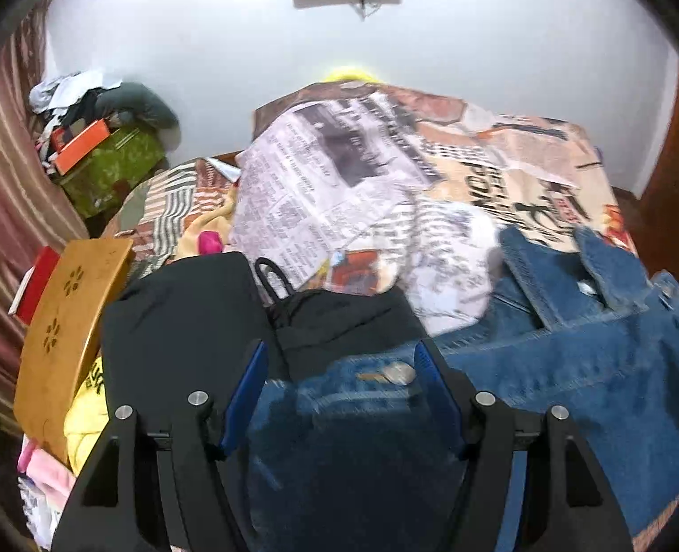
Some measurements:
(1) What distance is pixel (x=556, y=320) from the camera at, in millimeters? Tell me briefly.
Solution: Measured from the camera, pixel (x=556, y=320) is 135 mm away.
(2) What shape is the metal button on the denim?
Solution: The metal button is round.
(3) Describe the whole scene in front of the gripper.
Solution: Blue denim and black fabric lie in front of two black gripper fingers, on a surface with a newspaper-print covering. On the left are a wooden board with dark paw-like marks, some yellow and pink cloth, and a curtain. A plain pale wall is behind everything, with a pile of items in the back left corner.
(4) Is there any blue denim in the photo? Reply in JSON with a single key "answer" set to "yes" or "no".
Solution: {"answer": "yes"}
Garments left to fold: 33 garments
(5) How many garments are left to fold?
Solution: There are 33 garments left to fold.
